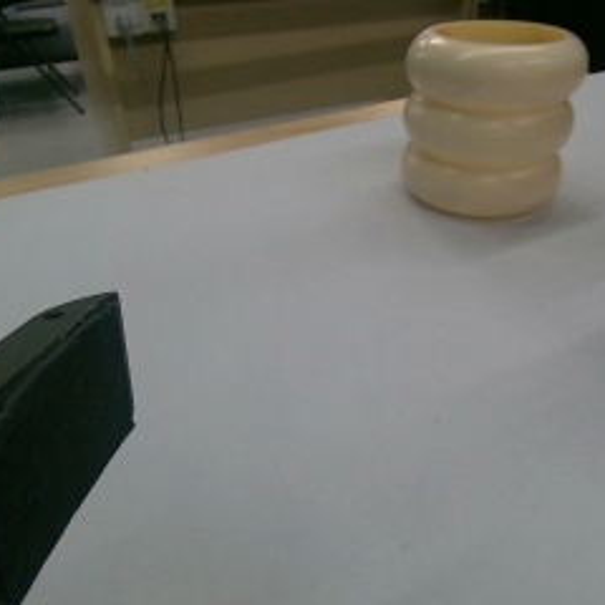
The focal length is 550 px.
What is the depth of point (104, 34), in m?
1.34
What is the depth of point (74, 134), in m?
2.59
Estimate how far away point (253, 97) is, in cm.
161.0
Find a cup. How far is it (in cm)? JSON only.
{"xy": [492, 117], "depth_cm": 30.2}
